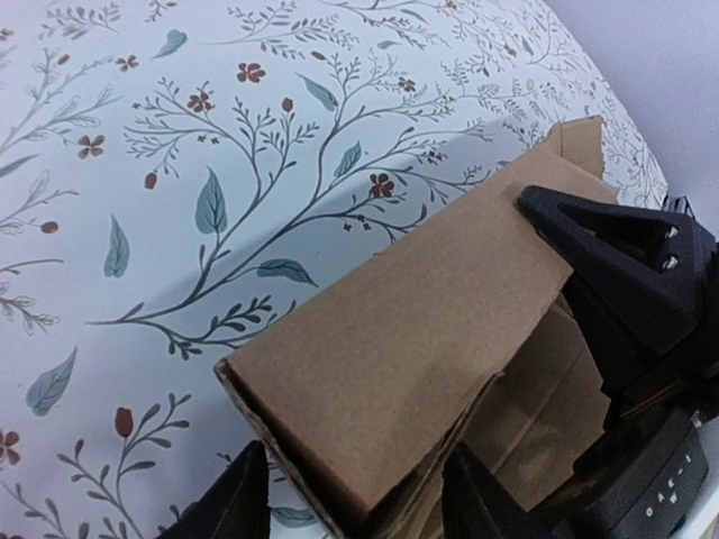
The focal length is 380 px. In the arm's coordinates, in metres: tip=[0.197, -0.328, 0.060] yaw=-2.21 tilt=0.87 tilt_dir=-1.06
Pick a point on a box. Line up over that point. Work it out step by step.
Box: at (363, 387)
Spot straight below the gripper: (357, 462)
Gap right in the image ≈ -0.006 m
Gap up in the image ≈ 0.019 m
Image right, in the arm's axes = (cos(yaw), sin(yaw)) = (cos(-2.21), sin(-2.21)) = (-0.597, -0.803)
Image up, in the arm's axes = (-sin(yaw), cos(yaw)) = (0.803, -0.597)
Move = gap right × image right + gap up × image up = -0.006 × (-0.597, -0.803) + 0.019 × (0.803, -0.597) = (0.019, -0.007) m
Target = tip + move = (0.197, -0.328) + (0.019, -0.007) = (0.216, -0.335) m
Distance to move = √(0.019² + (-0.007)²) = 0.02025 m
Lined up already (within 0.02 m)? 0.02025 ≥ 0.02, so no
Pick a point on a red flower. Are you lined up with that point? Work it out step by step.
Red flower: at (383, 185)
Spot straight below the gripper: (357, 462)
Gap right in the image ≈ 0.043 m
Gap up in the image ≈ 0.124 m
Image right, in the arm's axes = (cos(yaw), sin(yaw)) = (cos(-2.21), sin(-2.21)) = (-0.597, -0.803)
Image up, in the arm's axes = (-sin(yaw), cos(yaw)) = (0.803, -0.597)
Move = gap right × image right + gap up × image up = 0.043 × (-0.597, -0.803) + 0.124 × (0.803, -0.597) = (0.074, -0.109) m
Target = tip + move = (0.197, -0.328) + (0.074, -0.109) = (0.271, -0.437) m
Distance to move = √(0.074² + (-0.109)²) = 0.132 m
Lined up (within 0.02 m)? 0.132 ≥ 0.02, so no
